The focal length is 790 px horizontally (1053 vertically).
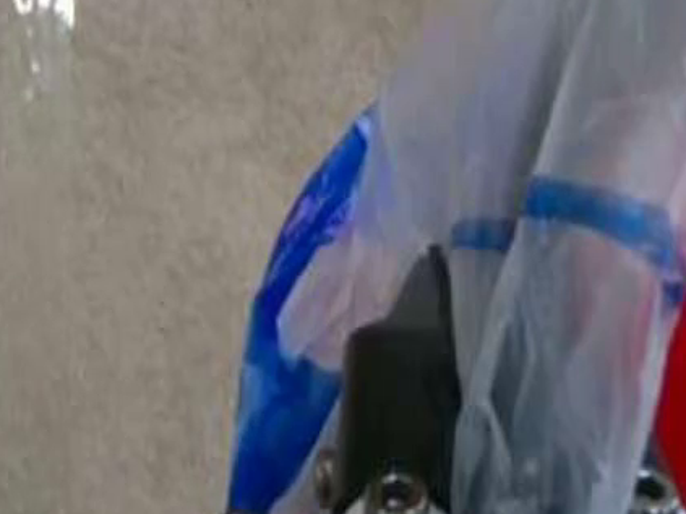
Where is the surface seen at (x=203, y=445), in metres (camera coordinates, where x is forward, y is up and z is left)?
(0.493, -0.087, 0.085)

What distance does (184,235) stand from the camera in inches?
20.93

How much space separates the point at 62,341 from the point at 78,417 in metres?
0.036

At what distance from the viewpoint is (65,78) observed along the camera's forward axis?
53.3 centimetres

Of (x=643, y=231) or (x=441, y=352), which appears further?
(x=441, y=352)

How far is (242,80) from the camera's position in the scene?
0.587 meters

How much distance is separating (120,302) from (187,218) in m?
0.064

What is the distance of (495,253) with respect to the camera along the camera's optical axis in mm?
108

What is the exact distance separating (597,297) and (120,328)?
44.0 cm

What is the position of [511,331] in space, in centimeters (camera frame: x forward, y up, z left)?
(9.5, -0.7, -2.1)

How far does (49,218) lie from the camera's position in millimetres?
501

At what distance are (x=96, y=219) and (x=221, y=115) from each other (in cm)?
10.7

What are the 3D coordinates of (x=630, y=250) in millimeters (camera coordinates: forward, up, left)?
(87, 1, -32)

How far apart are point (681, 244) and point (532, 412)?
0.022m

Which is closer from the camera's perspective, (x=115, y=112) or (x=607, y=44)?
(x=607, y=44)

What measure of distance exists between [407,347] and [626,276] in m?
0.033

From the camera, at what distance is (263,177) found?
56.9 cm

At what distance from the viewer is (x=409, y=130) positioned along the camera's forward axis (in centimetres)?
12.5

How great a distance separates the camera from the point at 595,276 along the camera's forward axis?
0.290 ft

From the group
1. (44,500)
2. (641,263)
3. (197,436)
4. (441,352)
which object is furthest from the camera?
(197,436)

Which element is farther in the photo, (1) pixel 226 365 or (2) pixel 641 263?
(1) pixel 226 365

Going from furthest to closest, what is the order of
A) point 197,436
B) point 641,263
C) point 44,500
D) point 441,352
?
1. point 197,436
2. point 44,500
3. point 441,352
4. point 641,263

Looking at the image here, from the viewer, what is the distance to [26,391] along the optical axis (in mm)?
464
